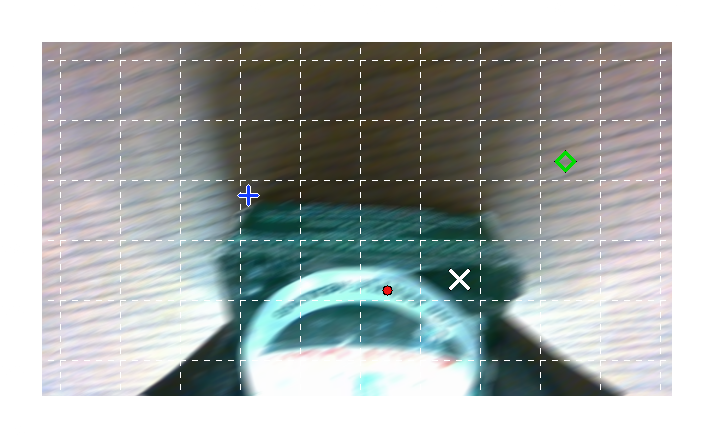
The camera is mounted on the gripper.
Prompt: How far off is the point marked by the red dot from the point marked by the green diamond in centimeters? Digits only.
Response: 5.6

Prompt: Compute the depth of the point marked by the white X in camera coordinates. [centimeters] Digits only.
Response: 6.4

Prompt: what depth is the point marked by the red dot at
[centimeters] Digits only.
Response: 6.3

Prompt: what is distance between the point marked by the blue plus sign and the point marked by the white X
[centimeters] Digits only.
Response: 5.6

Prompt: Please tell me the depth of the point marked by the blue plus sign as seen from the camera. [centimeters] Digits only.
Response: 8.3

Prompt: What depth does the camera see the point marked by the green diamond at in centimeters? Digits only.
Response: 7.9

